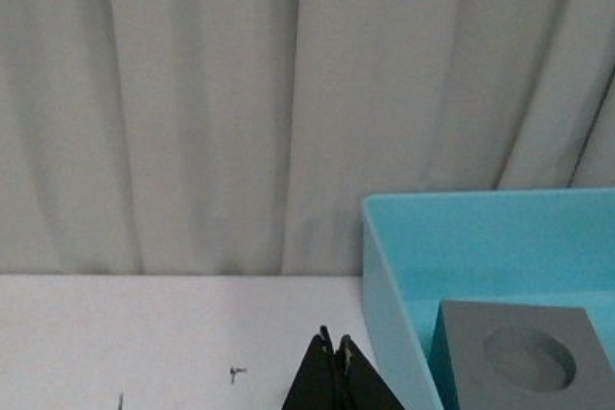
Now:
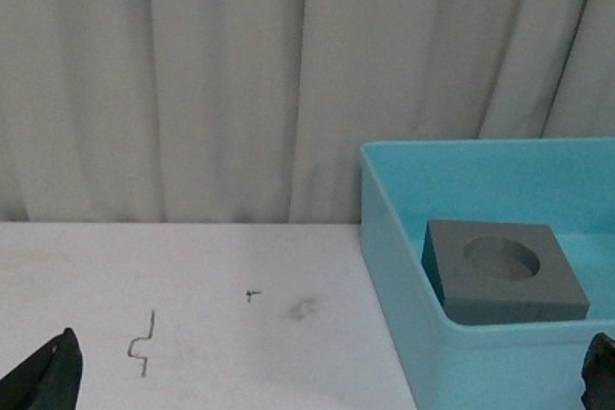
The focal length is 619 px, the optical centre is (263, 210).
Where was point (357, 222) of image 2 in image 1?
[359, 275]
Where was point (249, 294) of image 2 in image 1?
[233, 373]
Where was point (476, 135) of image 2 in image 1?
[497, 182]
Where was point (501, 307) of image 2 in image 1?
out of view
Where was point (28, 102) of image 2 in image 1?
out of view
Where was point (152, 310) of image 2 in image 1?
[120, 394]
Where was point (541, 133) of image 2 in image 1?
[571, 180]
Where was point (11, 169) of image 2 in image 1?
out of view
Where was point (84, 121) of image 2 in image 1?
[43, 169]
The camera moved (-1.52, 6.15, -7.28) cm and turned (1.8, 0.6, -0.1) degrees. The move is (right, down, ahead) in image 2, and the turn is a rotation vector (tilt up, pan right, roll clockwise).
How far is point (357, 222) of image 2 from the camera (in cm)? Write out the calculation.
In image 1: (359, 275)
Lens distortion: small
With the camera's turn undone = (359, 275) rotated by (-1.8, -0.6, 0.1) degrees = (353, 295)
Disparity in y = 295 - 222 = 73 px
Pixels from centre = 295 - 210 = 85 px
Depth = (focal length · move down - pixels from centre · move ahead) / disparity = (619 · 6.15 - 85 · (-7.28)) / 73 = (3806.85 - (-618.8)) / 73 = 4425.65 / 73 = 60.6 cm
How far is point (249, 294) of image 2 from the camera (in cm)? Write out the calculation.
In image 1: (233, 373)
Lens distortion: small
With the camera's turn undone = (233, 373) rotated by (-1.8, -0.6, 0.1) degrees = (226, 394)
Disparity in y = 394 - 294 = 100 px
Pixels from centre = 394 - 210 = 184 px
Depth = (focal length · move down - pixels from centre · move ahead) / disparity = (619 · 6.15 - 184 · (-7.28)) / 100 = (3806.85 - (-1339.52)) / 100 = 5146.37 / 100 = 51.5 cm
